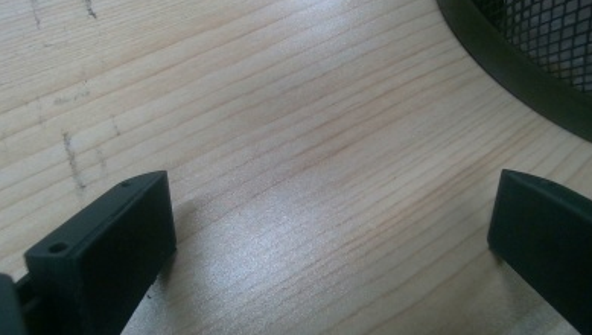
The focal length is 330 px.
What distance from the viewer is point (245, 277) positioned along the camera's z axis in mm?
96

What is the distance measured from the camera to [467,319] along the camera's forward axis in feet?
0.301

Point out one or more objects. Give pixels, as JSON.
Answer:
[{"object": "black mesh bin", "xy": [553, 51]}]

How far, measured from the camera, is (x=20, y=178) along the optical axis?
0.108m

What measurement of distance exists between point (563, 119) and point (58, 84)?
0.186 m

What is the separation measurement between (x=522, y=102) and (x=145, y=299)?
145mm

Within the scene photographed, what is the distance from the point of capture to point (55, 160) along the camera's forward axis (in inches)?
4.37

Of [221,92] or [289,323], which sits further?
[221,92]

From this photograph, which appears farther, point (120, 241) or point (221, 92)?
point (221, 92)

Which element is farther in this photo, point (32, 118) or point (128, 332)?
point (32, 118)

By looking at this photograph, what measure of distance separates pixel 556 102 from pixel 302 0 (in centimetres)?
10.6

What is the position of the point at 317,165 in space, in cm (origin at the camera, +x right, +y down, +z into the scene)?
(0.7, -0.1, 11.1)

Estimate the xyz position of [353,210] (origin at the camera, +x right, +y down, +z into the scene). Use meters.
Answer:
(0.018, 0.014, 0.105)

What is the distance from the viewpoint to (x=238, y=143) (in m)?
0.114

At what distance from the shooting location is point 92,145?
11.3cm

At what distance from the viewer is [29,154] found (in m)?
0.112

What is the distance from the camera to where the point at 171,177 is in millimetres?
109
